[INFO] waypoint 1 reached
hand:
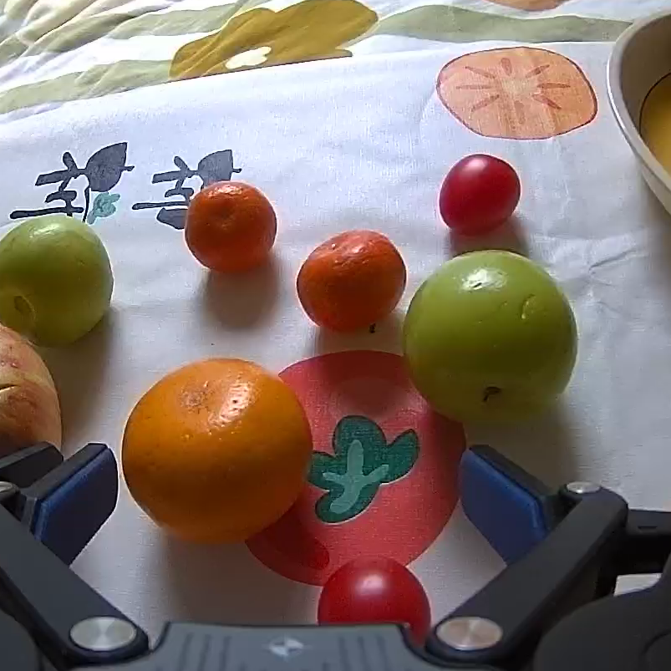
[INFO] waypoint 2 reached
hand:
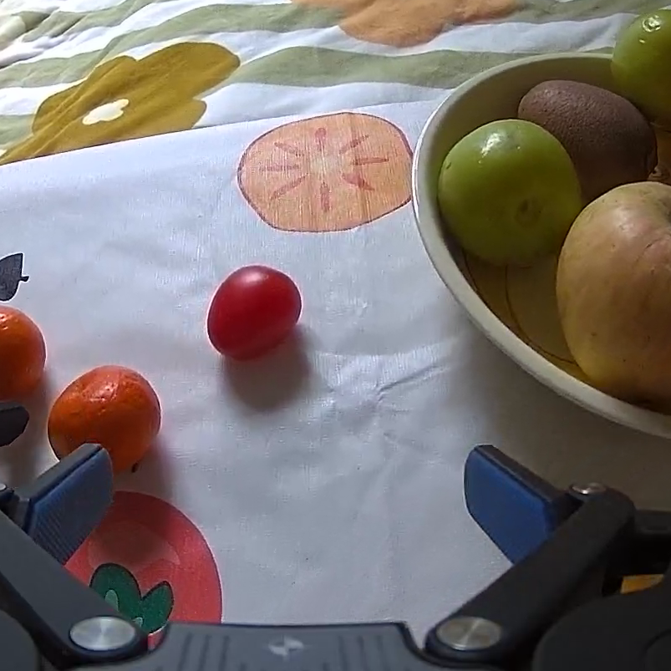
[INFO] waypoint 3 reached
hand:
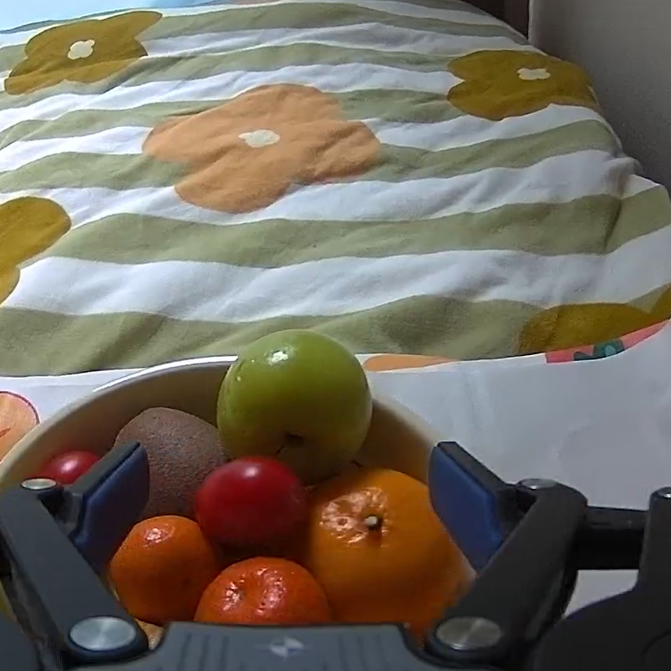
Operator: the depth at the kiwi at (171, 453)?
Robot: About 21.7cm from the camera.
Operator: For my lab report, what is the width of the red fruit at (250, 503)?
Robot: Close to 3.3cm.
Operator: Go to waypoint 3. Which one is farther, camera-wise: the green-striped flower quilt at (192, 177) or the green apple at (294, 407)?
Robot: The green-striped flower quilt is the more distant one.
